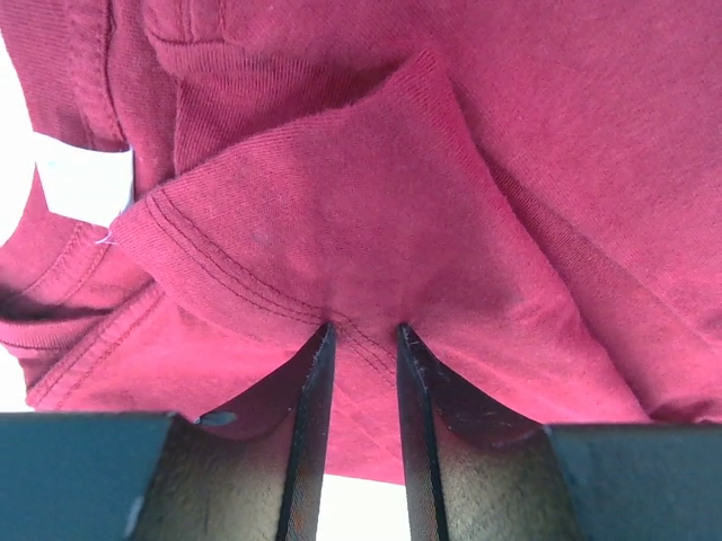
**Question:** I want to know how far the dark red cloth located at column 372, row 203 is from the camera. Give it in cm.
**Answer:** Roughly 11.2 centimeters

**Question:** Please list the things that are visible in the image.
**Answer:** Dark red garment, white label, gripper fingers, white surface

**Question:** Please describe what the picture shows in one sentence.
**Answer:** A crumpled dark red garment with a white label lies on a white surface, with two dark gripper fingers in front of it.

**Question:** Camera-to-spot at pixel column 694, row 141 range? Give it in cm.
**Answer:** Roughly 9.7 centimeters

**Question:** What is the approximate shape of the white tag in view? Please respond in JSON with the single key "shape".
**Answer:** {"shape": "rectangle"}

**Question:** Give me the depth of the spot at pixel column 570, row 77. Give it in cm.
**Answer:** Roughly 9.1 centimeters

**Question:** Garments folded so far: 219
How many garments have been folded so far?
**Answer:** 219 garments

